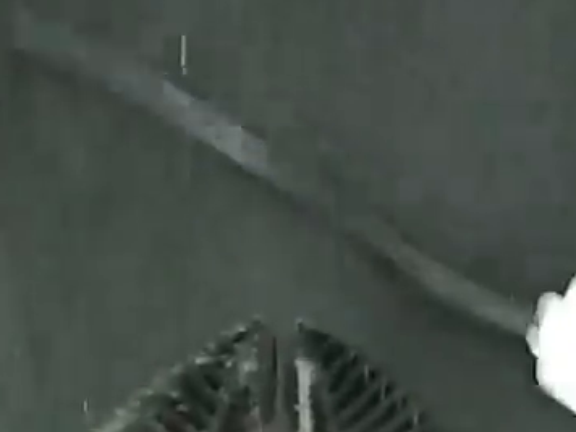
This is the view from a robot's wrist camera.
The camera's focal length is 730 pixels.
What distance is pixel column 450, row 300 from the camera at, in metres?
0.177 metres

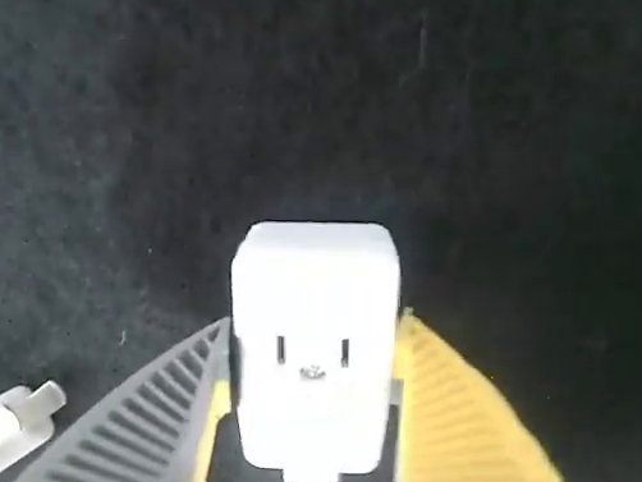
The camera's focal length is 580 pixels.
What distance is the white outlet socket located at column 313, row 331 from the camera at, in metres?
0.107 metres

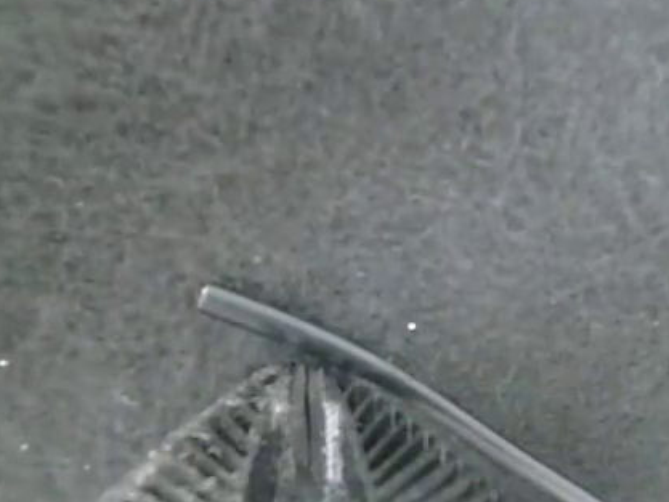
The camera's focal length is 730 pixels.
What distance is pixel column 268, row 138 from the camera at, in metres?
0.105 metres

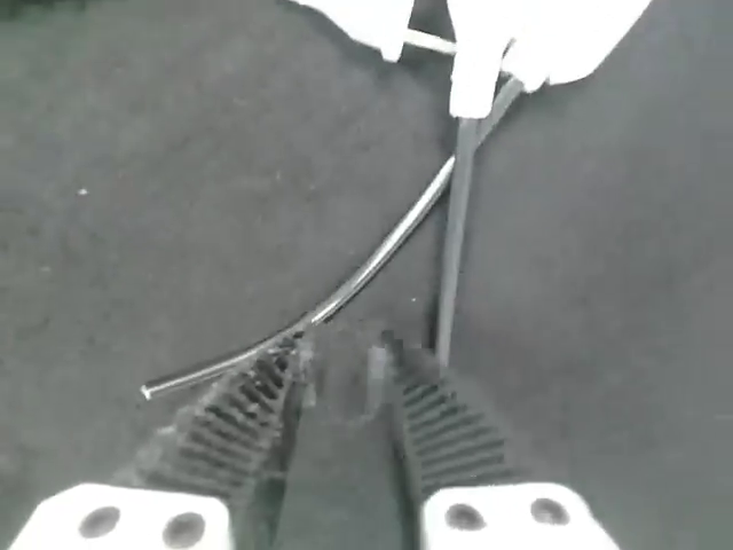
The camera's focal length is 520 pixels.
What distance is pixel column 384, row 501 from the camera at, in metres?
0.171 metres

